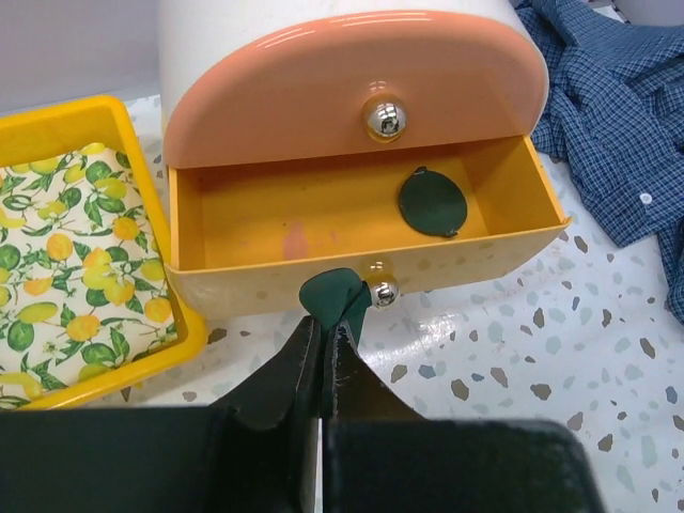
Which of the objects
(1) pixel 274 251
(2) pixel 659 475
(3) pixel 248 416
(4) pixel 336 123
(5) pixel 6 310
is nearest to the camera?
(3) pixel 248 416

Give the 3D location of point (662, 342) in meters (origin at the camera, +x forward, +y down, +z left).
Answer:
(0.413, 0.083, -0.314)

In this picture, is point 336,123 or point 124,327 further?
point 124,327

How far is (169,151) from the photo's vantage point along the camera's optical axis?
206 mm

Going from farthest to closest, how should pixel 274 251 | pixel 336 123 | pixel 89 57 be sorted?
pixel 89 57 → pixel 274 251 → pixel 336 123

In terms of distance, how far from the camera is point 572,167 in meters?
0.463

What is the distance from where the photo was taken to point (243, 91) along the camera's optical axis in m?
0.179

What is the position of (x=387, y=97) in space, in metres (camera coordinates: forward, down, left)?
(0.197, -0.077, -0.018)

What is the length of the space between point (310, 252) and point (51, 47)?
13.23 inches

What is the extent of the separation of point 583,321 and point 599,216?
123 mm

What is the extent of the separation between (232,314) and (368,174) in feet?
0.478

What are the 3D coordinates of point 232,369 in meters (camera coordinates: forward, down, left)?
(0.347, 0.091, 0.097)

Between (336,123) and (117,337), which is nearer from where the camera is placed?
(336,123)

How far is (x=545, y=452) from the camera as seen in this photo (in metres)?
0.032

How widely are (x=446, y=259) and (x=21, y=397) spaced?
30.0 centimetres

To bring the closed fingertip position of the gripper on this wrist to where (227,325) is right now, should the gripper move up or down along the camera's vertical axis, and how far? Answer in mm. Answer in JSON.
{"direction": "down", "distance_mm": 32}

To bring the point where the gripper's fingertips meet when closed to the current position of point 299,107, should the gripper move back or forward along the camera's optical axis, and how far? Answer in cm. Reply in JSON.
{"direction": "forward", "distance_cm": 4.6}

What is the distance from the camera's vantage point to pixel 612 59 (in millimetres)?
499

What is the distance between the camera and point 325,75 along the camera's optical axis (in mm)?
181

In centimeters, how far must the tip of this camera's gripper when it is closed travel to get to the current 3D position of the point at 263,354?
22.4

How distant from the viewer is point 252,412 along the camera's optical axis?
71 mm

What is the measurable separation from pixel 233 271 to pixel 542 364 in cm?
31.5

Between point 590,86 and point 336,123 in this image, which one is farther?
point 590,86

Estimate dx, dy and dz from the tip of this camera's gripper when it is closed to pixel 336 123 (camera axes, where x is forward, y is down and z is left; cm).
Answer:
(6.1, -9.3, -0.2)

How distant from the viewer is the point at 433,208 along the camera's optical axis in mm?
309

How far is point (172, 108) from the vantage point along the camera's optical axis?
0.192 m

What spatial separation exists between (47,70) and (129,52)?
0.256 feet
